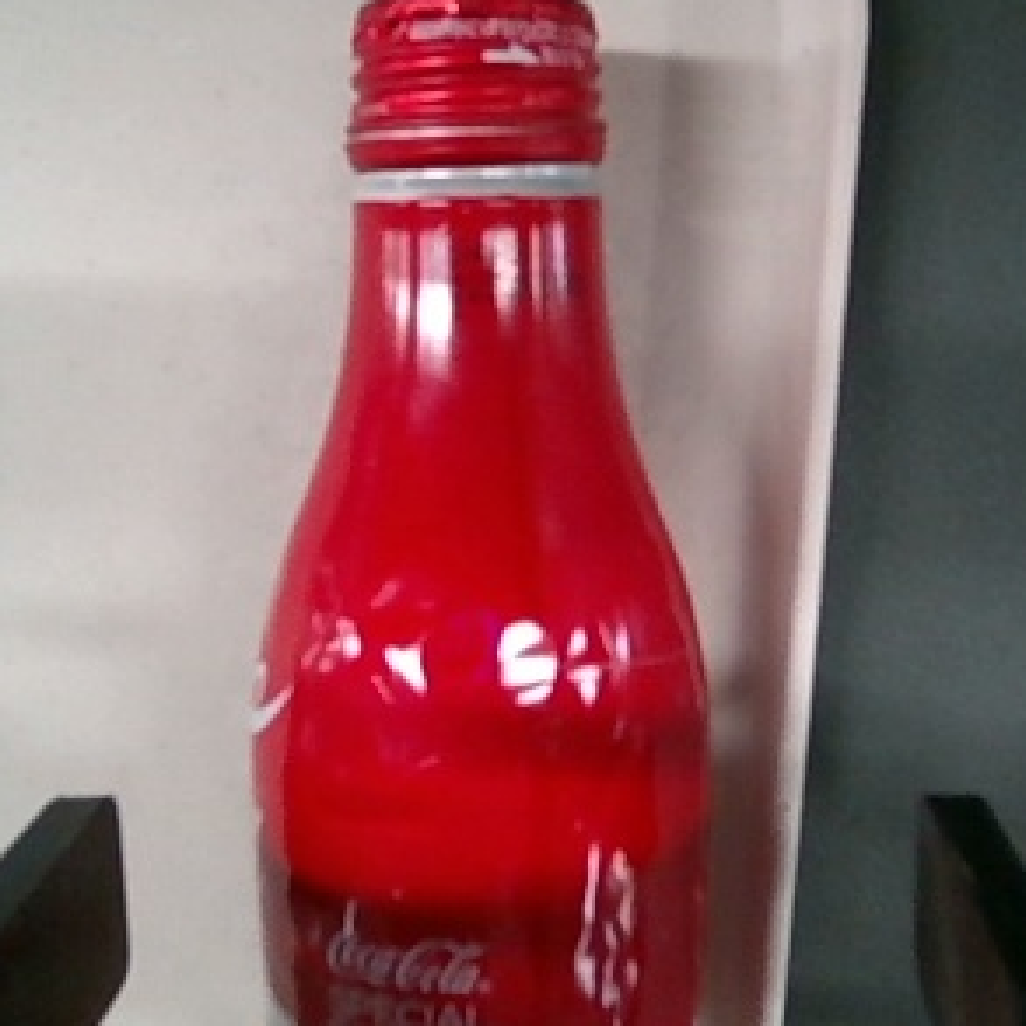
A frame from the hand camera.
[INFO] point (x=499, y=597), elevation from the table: 4.5 centimetres
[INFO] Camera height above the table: 18.0 centimetres
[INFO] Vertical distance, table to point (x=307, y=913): 4.5 centimetres
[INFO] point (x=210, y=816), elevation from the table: 0.0 centimetres
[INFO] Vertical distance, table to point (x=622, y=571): 3.9 centimetres
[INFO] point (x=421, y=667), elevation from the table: 4.7 centimetres
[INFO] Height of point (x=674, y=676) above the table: 3.6 centimetres
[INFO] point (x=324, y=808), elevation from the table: 4.6 centimetres
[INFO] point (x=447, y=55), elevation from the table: 3.9 centimetres
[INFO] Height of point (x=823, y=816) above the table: 0.0 centimetres
